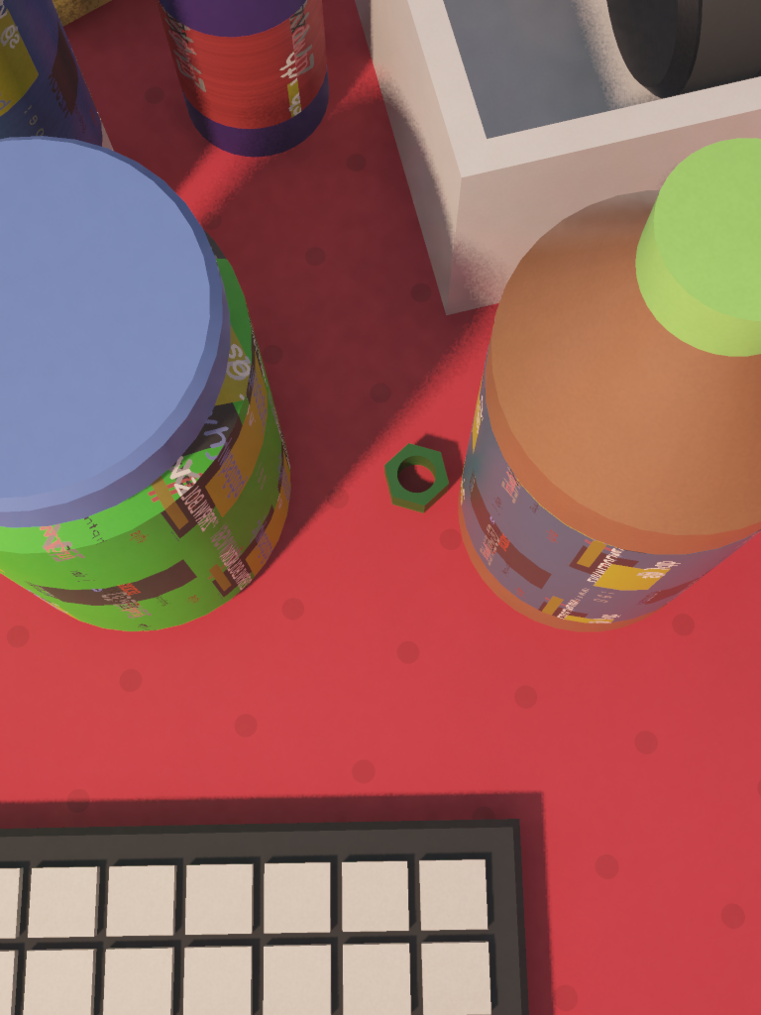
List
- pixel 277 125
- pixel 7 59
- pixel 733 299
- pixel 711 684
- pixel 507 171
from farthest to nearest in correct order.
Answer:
pixel 277 125 → pixel 711 684 → pixel 507 171 → pixel 7 59 → pixel 733 299

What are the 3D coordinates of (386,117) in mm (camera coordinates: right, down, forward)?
(2, -121, 355)

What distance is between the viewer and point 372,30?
346mm

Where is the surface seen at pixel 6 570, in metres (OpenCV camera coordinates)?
(-0.079, 0.013, 0.243)

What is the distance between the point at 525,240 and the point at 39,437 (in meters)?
0.153

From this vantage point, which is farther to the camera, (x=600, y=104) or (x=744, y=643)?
(x=600, y=104)

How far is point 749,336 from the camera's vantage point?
0.559 feet

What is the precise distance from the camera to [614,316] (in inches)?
7.49

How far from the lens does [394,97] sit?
334 millimetres

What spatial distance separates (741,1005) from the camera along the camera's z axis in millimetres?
288

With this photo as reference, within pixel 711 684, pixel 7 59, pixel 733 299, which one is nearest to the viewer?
pixel 733 299

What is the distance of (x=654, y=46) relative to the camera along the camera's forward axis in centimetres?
32.4

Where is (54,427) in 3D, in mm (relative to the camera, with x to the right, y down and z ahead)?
(-58, -14, 203)

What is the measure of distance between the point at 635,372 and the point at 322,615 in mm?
147

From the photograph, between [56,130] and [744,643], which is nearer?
[56,130]

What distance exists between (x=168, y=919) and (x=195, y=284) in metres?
0.157

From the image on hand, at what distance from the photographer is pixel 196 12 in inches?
11.46

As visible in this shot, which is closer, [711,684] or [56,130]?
[56,130]

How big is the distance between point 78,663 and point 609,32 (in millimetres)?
249

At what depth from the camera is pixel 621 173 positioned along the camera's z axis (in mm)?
283

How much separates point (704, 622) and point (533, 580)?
2.60 inches

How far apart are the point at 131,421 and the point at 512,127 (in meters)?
0.197

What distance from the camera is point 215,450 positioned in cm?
22.2
